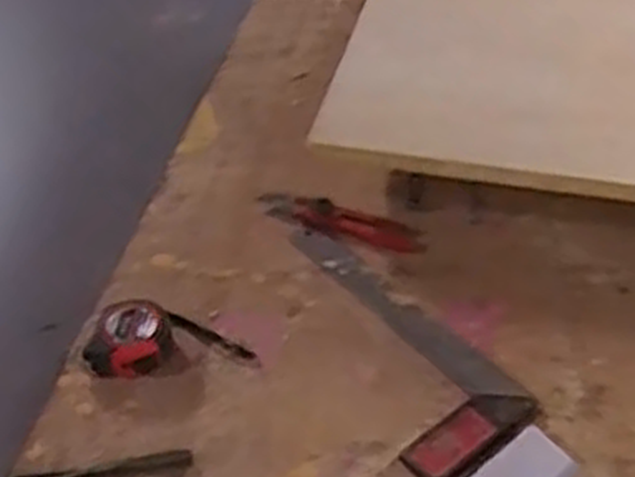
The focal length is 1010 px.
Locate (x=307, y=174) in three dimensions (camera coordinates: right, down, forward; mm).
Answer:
(-10, -67, 1067)

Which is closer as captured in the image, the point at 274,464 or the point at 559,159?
the point at 274,464

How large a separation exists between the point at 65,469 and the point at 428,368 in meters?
0.318

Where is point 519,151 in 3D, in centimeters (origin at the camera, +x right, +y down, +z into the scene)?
(20.3, -8.7, 100.7)

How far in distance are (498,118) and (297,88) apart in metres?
0.286

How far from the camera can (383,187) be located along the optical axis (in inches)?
40.36

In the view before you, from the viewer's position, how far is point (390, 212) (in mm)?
1028

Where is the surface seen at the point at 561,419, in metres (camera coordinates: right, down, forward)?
(0.205, 0.153, 0.850)

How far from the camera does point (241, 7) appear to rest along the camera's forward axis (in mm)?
1341

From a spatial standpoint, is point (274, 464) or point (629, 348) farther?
point (629, 348)

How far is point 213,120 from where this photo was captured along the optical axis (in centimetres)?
114.0

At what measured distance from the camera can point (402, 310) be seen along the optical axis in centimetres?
93.7

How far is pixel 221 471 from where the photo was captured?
32.19 inches

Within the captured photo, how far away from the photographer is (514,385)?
34.69 inches

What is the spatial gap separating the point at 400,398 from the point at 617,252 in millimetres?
296

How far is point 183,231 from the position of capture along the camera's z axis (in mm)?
1026

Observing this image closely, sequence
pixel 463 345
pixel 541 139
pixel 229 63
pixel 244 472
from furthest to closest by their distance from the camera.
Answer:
pixel 229 63
pixel 541 139
pixel 463 345
pixel 244 472

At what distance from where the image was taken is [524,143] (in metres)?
1.006

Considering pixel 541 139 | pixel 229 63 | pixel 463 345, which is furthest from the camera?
pixel 229 63

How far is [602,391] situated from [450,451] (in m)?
0.156

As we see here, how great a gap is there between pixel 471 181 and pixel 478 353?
0.178 m

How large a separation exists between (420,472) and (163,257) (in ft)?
1.117

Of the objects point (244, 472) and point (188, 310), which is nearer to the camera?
point (244, 472)
